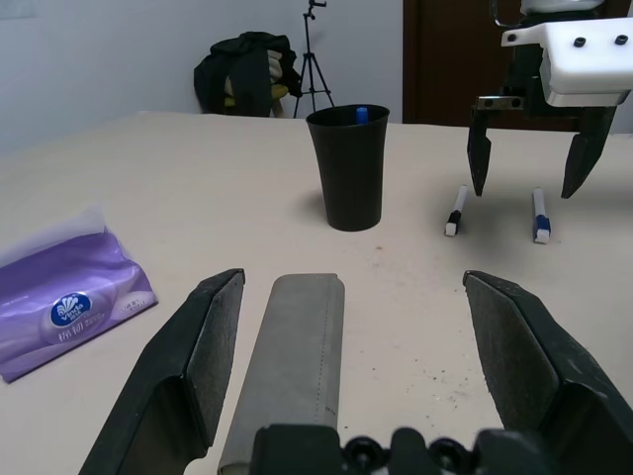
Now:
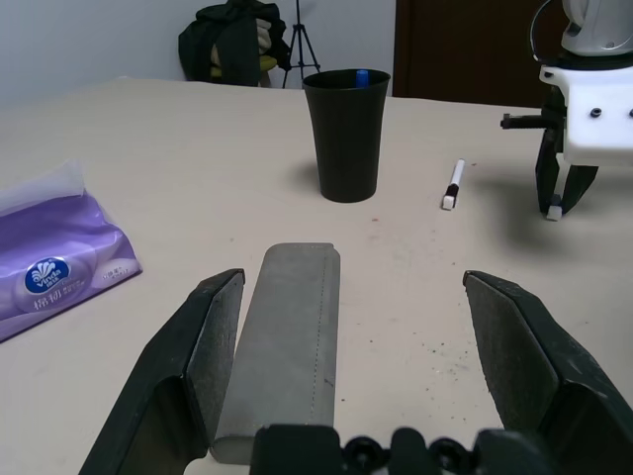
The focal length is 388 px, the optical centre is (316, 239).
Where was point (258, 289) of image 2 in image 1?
[265, 320]
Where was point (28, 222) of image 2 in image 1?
[53, 259]
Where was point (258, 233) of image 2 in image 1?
[267, 263]
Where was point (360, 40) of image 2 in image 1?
[369, 65]
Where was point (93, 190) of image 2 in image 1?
[113, 227]
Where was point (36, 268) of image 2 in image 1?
[60, 303]
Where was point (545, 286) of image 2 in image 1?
hidden
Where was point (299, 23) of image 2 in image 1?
[309, 51]
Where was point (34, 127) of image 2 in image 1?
[59, 163]
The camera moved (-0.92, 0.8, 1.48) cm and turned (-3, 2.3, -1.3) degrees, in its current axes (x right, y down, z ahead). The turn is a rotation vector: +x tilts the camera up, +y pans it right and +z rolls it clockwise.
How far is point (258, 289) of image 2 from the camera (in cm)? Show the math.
In image 1: (265, 320)
Lens distortion: small
With the camera's turn undone = (265, 320) rotated by (3, -2.3, 1.3) degrees = (248, 298)
Parallax in x = 248 - 258 = -10 px
Pixels from centre = 248 - 316 = -68 px
Depth = (focal length × move right - pixels from centre × move ahead) / parallax = (388 × (-0.92) - (-68) × 1.48) / (-10) = (-356.96 - (-100.64)) / (-10) = -256.32 / (-10) = 25.6 cm
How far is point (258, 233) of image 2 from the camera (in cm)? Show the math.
In image 1: (267, 263)
Lens distortion: small
With the camera's turn undone = (267, 263) rotated by (3, -2.3, 1.3) degrees = (251, 241)
Parallax in y = 241 - 233 = 8 px, too small to triangulate
Depth ≈ 35.9 cm
